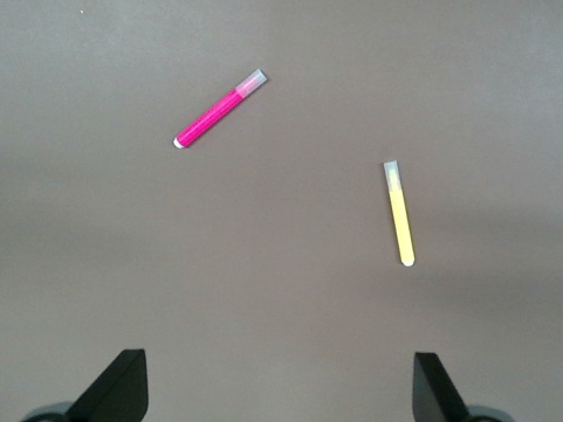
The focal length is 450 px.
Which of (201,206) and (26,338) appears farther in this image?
(26,338)

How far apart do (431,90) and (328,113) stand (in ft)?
0.404

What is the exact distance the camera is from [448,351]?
23.13 inches

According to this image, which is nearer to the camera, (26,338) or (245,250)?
(245,250)

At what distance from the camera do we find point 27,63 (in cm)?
54.8

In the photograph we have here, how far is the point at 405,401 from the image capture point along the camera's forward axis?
2.004 feet

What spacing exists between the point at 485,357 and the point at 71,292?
1.807 feet

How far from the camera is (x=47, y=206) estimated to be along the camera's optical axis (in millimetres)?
588

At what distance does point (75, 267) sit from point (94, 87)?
23.1 centimetres

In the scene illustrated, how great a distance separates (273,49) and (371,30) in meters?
0.114

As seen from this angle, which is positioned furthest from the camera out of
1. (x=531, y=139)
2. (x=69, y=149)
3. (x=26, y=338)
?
(x=26, y=338)

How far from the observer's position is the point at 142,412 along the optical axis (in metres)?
0.155

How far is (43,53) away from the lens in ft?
1.783

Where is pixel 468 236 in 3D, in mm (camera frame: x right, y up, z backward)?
(233, -32, -549)

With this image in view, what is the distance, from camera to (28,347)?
64.0cm

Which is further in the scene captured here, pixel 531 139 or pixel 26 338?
pixel 26 338

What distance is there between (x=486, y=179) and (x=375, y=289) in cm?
19.4

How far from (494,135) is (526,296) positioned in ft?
0.702

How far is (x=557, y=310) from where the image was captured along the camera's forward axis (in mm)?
561

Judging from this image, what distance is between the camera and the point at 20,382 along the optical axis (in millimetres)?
654

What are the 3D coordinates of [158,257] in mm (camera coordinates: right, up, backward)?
(-155, -59, -592)

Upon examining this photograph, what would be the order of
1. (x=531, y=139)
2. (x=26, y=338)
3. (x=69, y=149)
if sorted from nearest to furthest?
(x=531, y=139) → (x=69, y=149) → (x=26, y=338)

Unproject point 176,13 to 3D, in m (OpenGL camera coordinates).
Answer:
(-0.120, 0.226, -0.519)
